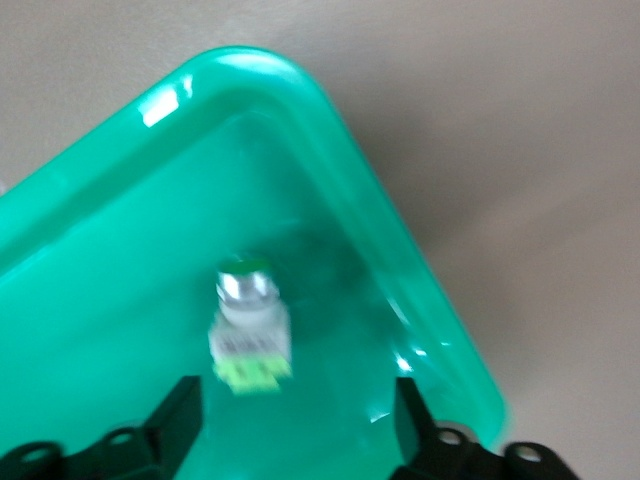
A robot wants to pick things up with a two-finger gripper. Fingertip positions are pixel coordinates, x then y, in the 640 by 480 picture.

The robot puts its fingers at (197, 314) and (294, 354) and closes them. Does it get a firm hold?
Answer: Yes

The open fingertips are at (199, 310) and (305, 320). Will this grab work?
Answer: Yes

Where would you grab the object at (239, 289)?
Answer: [[195, 313], [306, 308]]

